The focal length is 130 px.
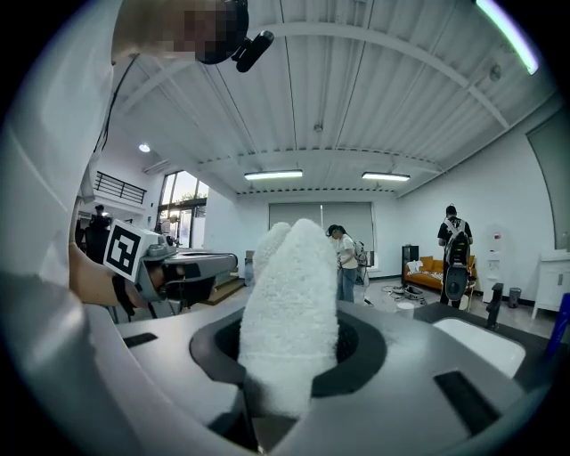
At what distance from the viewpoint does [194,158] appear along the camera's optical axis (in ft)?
7.816

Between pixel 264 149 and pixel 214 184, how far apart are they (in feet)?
6.188

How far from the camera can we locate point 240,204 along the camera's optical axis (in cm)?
465.0

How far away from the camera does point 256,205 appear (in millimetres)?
4602

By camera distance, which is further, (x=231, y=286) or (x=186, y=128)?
(x=231, y=286)

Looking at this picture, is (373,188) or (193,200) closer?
(373,188)

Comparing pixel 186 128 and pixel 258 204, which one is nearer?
pixel 186 128

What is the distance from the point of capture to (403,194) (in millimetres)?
3598

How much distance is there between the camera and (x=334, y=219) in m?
4.470

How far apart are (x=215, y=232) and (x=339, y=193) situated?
464.4 centimetres

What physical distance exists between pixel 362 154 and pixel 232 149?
255.6cm

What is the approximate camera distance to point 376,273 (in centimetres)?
390.0

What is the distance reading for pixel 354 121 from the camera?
161.3 cm

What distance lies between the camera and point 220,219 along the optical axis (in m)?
4.656

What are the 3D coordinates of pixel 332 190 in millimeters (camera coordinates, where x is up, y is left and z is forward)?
(1310, -1515, 4315)

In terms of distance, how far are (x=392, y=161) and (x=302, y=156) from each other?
188.9 centimetres

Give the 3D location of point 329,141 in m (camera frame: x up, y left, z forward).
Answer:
(1.587, -0.748, 2.124)

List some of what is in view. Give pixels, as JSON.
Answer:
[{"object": "cloth", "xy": [289, 306]}]
